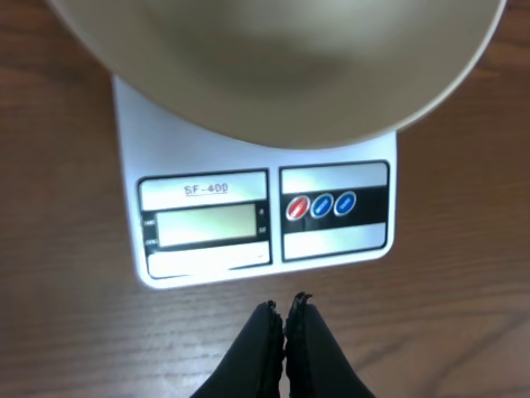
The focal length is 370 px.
**Across, is the display at <203, 224> bigger than 0.8 centimetres? Write 1 for yes and 0 for no.**
1

**Say the depth of the display at <203, 224>. [centimetres]**
around 19.4 centimetres

**Out of the red button and the white bowl, which one is the farther away?**
the red button

**Depth reading at the white scale? [centimetres]**
around 19.9 centimetres

**Determine the length of the display at <203, 224>. [centimetres]**
around 5.1 centimetres

